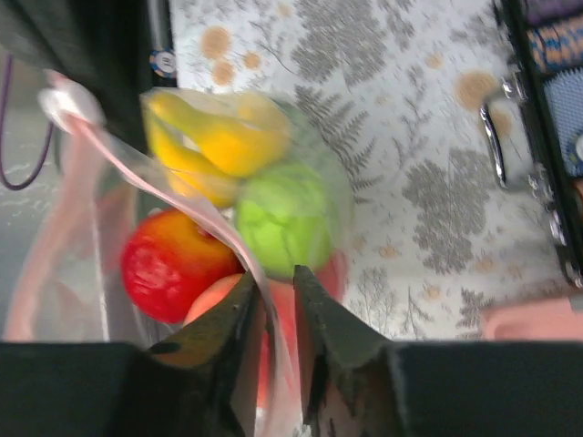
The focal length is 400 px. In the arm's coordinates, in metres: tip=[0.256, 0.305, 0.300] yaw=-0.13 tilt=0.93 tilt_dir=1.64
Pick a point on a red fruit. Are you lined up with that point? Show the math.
Red fruit: at (177, 259)
Where the gripper would land if lowered straight down: (354, 245)
Error right in the image: about -0.078 m
Error up in the image: about 0.000 m
Image right, in the arm's axes = (cos(yaw), sin(yaw)) = (cos(-0.13), sin(-0.13)) = (0.992, -0.130)
Image up, in the arm's axes = (-sin(yaw), cos(yaw)) = (0.130, 0.992)
Move = error right * image right + error up * image up = -0.078 * (0.992, -0.130) + 0.000 * (0.130, 0.992) = (-0.077, 0.010) m
Target = tip + move = (0.256, 0.305) + (-0.077, 0.010) = (0.179, 0.315) m
Length of the move = sqrt((-0.077)^2 + 0.010^2) = 0.078 m
Lined up (within 0.02 m)? 0.078 >= 0.02, so no
